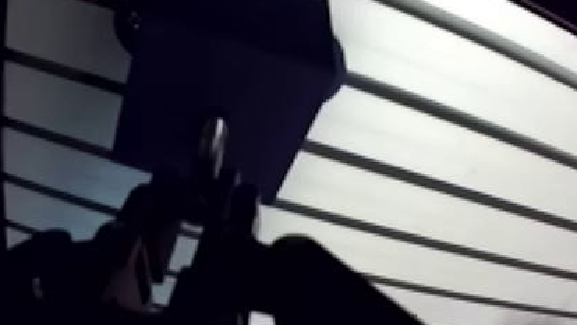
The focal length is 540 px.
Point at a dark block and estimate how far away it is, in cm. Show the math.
Pixel: (225, 34)
Endpoints: (131, 52), (319, 107)
Size in the image = sqrt((319 - 131)**2 + (107 - 52)**2) = 196 px
Physical size ~ 7.4 cm
Depth = focal length * physical size / size in the image = 540 * 7.4 / 196 = 20.4 cm
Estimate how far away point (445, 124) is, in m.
0.297
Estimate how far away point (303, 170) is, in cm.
31.9
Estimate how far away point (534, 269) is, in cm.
38.7
